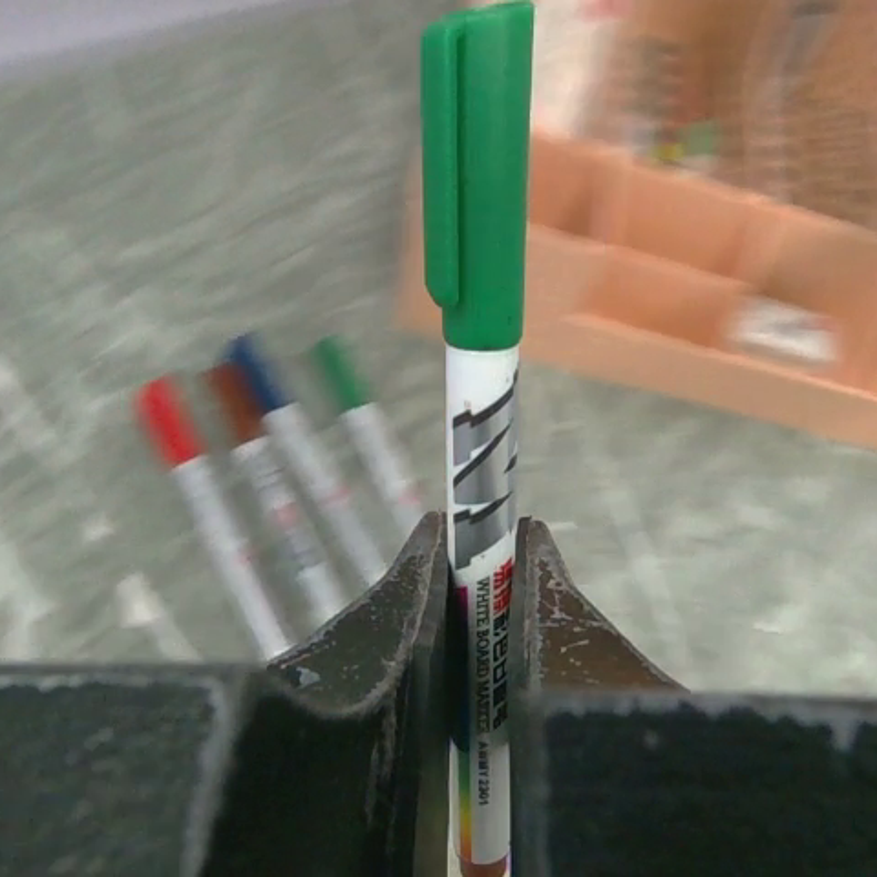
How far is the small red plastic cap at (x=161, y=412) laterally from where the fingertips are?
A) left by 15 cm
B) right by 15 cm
A
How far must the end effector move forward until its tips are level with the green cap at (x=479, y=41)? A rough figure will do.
1 cm
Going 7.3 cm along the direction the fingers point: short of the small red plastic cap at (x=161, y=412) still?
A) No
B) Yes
B
